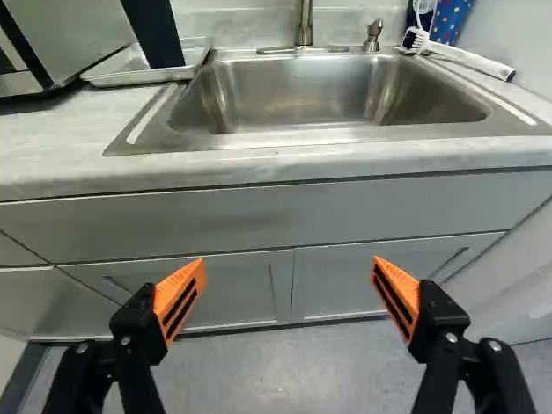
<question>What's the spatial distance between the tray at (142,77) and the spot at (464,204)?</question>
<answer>I'd say 65.8 cm.</answer>
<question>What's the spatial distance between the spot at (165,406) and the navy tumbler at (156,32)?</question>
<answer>I'd say 112.2 cm.</answer>
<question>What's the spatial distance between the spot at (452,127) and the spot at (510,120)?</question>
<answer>I'd say 10.9 cm.</answer>
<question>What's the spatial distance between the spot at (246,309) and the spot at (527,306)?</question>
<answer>I'd say 75.0 cm.</answer>
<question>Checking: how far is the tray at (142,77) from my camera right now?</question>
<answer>44.9 cm from the camera.</answer>
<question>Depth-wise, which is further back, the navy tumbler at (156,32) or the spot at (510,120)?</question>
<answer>The navy tumbler at (156,32) lies farther out.</answer>
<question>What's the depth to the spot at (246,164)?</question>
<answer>Somewhere near 26.8 cm.</answer>
